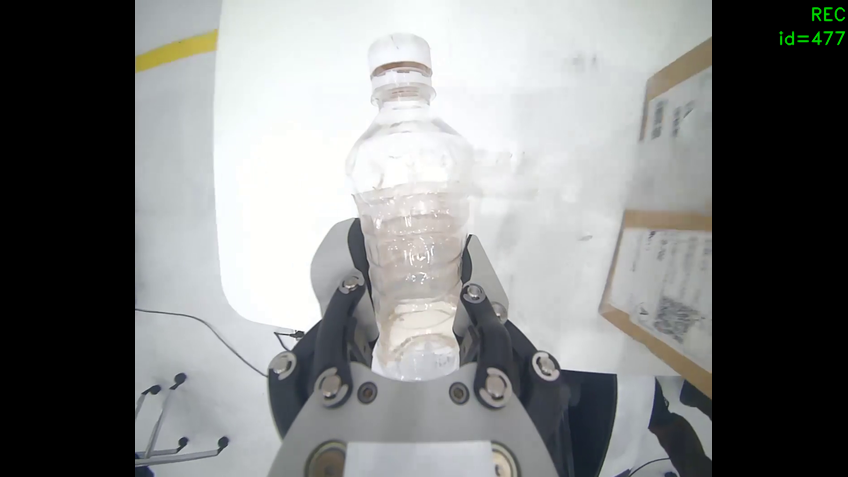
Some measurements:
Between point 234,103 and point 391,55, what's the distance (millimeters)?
263
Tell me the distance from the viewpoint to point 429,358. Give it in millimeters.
116
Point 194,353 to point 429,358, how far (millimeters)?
1729
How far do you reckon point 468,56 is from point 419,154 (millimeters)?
178
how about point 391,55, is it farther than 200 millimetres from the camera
nope
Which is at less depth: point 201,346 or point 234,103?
point 234,103
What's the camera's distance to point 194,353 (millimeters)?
1125
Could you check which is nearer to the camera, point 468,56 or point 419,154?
point 419,154
